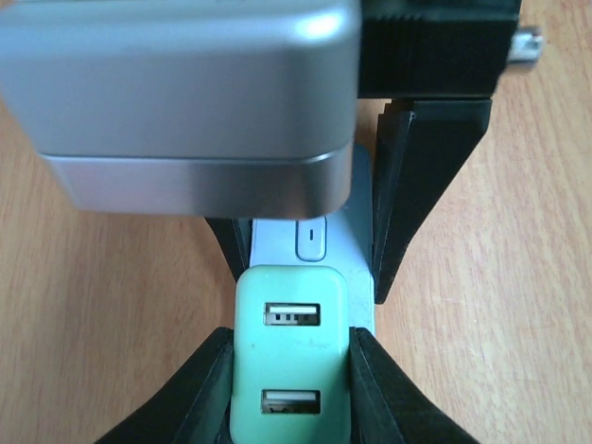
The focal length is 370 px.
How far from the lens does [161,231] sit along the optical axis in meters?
0.17

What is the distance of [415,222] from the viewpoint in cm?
10.0

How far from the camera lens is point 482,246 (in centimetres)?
16.1

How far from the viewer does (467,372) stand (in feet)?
0.48

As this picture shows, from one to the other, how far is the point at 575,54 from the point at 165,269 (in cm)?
22.5

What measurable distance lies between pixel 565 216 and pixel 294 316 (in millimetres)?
146

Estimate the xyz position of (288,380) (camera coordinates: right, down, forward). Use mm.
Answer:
(-2, 33, 79)

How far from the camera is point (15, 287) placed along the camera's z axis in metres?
0.16

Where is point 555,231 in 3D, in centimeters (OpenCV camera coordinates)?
(11.3, 0.4, 16.2)

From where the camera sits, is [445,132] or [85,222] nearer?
[445,132]

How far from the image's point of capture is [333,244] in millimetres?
131

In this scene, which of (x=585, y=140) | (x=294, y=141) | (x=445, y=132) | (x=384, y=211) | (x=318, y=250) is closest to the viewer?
(x=294, y=141)

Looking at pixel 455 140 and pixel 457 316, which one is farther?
pixel 457 316

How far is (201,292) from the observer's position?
6.20 inches

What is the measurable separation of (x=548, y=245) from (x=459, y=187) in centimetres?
4.5

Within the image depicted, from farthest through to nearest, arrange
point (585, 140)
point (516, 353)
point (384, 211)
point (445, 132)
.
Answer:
point (585, 140) → point (516, 353) → point (384, 211) → point (445, 132)

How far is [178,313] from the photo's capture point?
0.509ft

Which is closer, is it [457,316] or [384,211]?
[384,211]

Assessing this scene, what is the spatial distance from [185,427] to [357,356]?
0.120 ft

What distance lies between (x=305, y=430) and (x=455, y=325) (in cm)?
9.9

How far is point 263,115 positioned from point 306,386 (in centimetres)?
6.1

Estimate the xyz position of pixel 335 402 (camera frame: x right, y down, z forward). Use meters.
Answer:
(0.008, 0.038, 0.078)

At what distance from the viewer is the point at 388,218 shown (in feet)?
0.33
